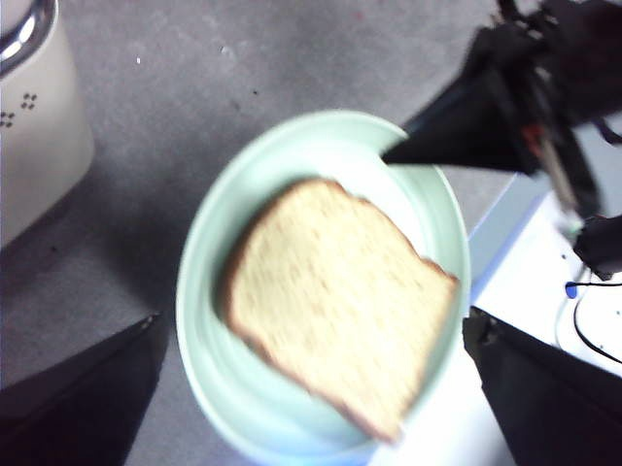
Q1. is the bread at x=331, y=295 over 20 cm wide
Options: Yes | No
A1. No

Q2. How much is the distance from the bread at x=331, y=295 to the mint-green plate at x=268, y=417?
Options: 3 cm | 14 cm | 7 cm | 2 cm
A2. 7 cm

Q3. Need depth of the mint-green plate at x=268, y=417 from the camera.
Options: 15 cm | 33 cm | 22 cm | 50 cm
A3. 22 cm

